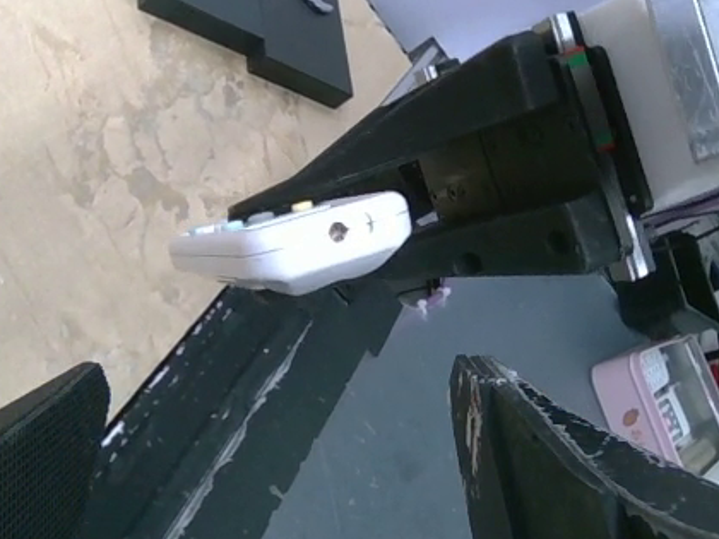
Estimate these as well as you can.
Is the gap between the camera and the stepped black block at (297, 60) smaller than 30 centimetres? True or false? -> False
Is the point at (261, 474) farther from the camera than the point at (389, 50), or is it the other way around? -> The point at (389, 50)
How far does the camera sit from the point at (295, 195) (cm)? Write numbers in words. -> Twenty-four centimetres
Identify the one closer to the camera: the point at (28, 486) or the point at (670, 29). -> The point at (28, 486)
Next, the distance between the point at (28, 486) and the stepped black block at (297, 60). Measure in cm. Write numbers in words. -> Fifty-four centimetres
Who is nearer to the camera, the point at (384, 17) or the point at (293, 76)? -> The point at (293, 76)
